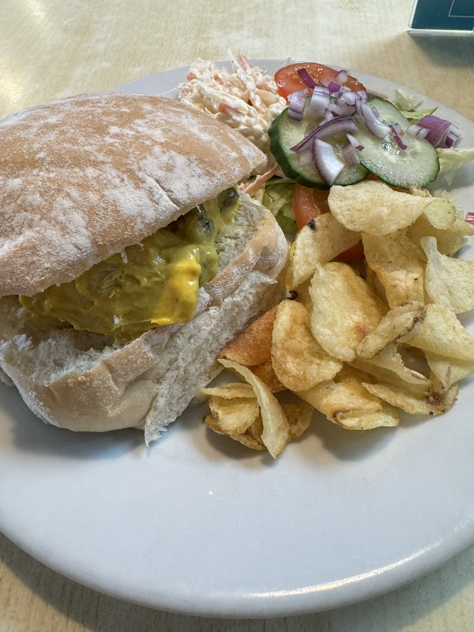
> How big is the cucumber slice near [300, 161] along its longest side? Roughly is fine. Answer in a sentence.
The actual length of the cucumber slice near [300, 161] is close to 2 inches.
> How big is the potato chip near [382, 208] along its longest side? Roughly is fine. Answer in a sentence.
The actual length of the potato chip near [382, 208] is close to 2 inches.
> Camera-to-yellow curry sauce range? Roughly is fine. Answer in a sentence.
The range from the camera to the yellow curry sauce is 9 inches.
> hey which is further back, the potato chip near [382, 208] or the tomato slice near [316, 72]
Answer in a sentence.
Measured from the camera, the farther of the potato chip near [382, 208] and the tomato slice near [316, 72] is the tomato slice.
